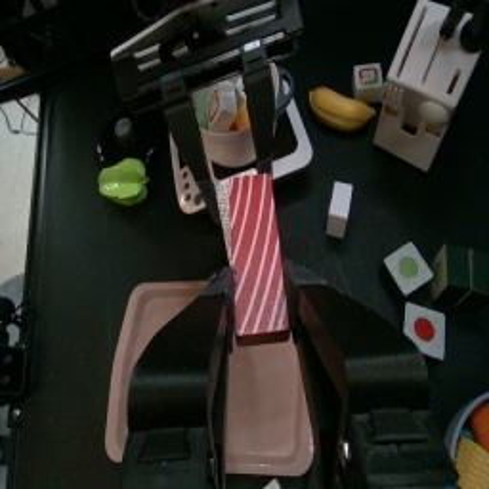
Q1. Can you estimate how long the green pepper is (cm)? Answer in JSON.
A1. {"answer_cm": 7.1}

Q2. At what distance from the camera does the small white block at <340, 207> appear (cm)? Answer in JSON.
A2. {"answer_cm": 35.7}

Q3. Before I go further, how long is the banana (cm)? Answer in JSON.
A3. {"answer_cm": 8.5}

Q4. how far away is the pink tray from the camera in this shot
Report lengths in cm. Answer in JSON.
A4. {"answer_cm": 30.7}

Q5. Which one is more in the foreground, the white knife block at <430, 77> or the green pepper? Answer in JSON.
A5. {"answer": "white knife block"}

